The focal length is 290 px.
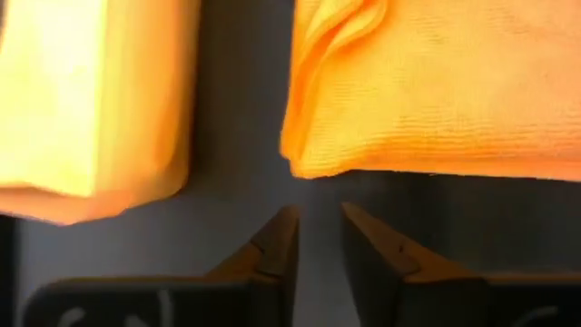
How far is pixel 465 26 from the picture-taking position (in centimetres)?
12.8

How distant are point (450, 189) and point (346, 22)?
0.092 metres

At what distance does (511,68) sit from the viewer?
0.404 feet

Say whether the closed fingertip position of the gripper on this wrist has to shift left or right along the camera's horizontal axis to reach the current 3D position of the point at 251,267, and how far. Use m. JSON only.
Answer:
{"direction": "left", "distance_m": 0.019}

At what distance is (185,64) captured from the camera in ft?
0.578

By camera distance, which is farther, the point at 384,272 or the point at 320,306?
the point at 320,306

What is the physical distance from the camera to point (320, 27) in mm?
137

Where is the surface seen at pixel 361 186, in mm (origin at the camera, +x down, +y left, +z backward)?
(10, -36, -151)

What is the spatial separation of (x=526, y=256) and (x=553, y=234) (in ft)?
0.045

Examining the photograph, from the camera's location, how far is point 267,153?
0.169 meters

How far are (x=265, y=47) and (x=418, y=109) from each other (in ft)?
0.315

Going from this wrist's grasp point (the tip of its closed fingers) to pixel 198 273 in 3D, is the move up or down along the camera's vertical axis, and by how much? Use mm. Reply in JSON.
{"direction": "down", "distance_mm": 48}

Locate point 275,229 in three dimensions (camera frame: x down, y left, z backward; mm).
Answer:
(17, 5, -81)

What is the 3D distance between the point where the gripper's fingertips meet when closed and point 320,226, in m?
0.050

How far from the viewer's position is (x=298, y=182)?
163 mm

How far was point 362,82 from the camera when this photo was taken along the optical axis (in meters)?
0.133

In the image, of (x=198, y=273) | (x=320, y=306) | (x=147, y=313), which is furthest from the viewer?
(x=198, y=273)

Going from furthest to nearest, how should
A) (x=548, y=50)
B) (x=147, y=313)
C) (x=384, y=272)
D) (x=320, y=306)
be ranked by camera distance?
(x=320, y=306)
(x=548, y=50)
(x=384, y=272)
(x=147, y=313)

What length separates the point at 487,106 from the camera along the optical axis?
4.75 inches

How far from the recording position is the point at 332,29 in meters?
0.136

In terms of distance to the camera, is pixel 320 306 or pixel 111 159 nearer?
pixel 111 159

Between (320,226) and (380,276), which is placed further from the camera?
(320,226)

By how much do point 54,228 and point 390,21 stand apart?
0.276 m

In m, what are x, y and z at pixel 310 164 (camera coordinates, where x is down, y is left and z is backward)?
(-0.001, -0.008, -0.137)

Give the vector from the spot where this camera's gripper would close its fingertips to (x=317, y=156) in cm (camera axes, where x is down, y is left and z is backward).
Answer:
(-2.4, -0.1, -2.6)

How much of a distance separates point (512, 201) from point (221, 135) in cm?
15.4
